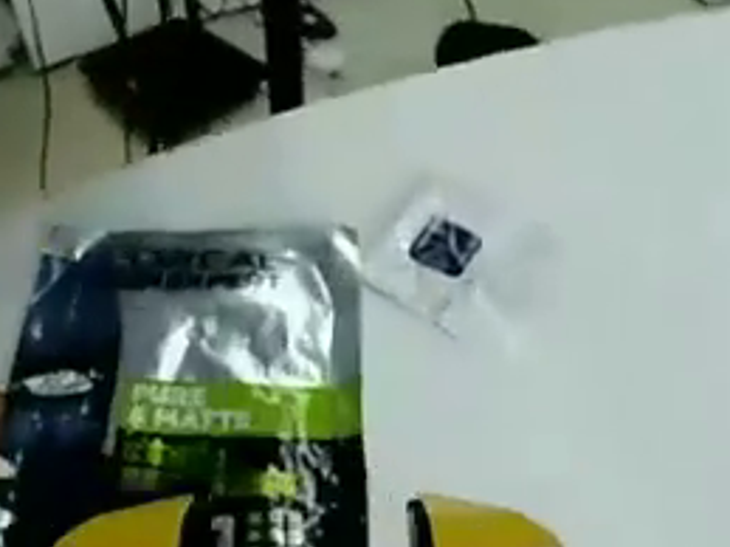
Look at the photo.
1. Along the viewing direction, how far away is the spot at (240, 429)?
174 mm
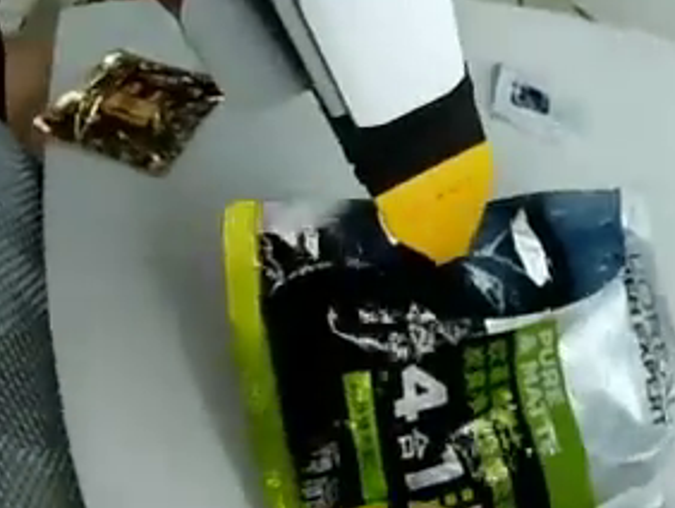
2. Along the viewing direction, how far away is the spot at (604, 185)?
228 mm
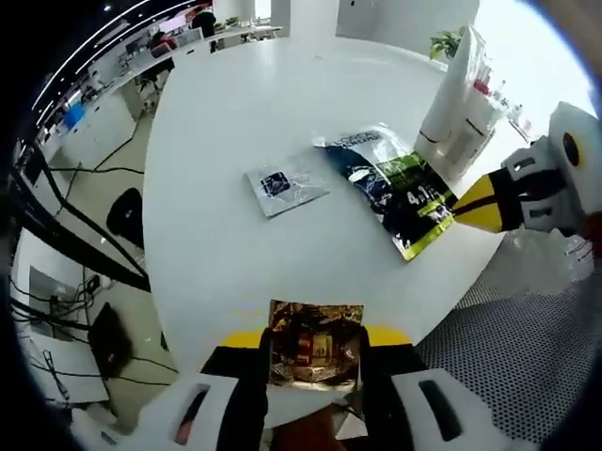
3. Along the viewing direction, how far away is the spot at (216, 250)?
153 mm
